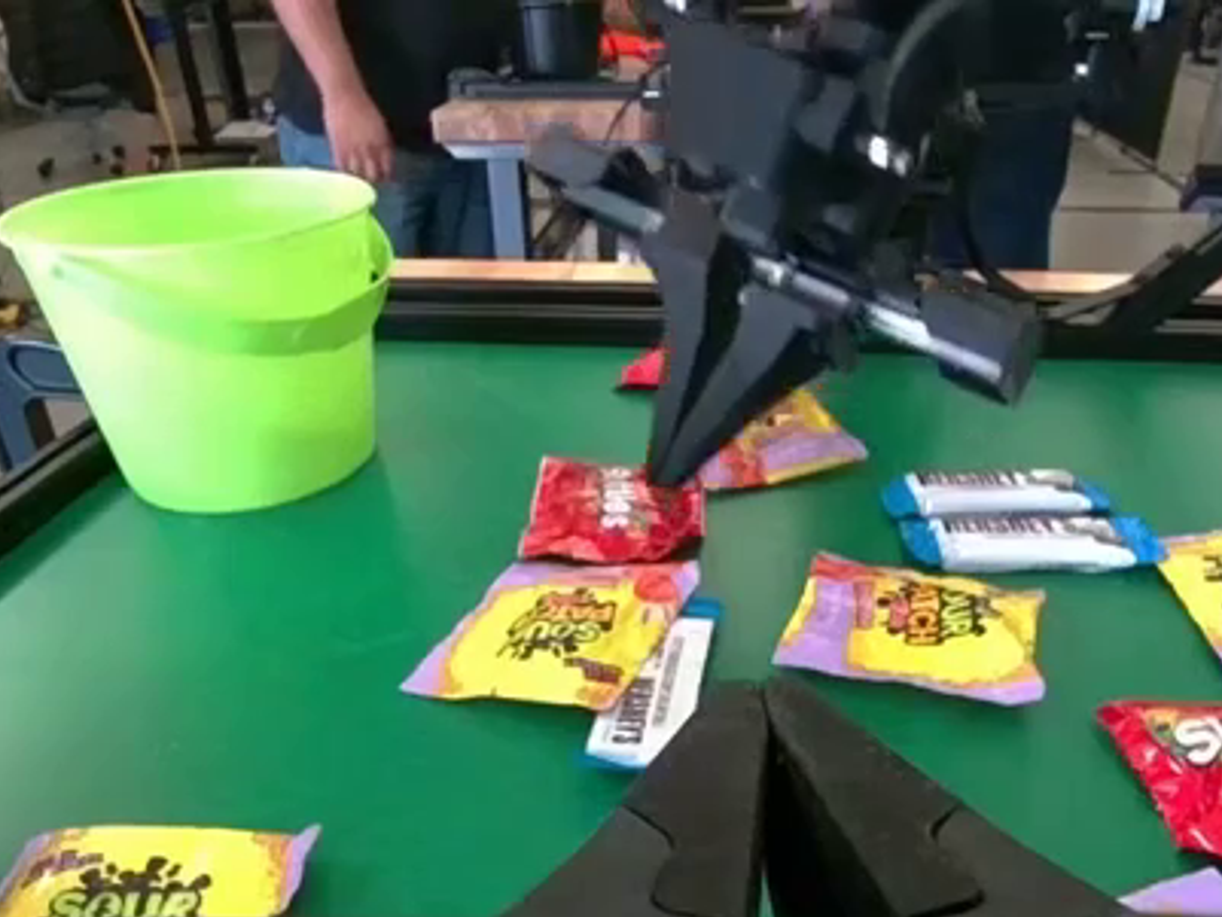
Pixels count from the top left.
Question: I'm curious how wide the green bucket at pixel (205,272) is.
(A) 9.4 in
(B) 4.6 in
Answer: (B)

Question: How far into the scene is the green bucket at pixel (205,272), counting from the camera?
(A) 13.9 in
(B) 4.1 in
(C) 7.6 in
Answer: (A)

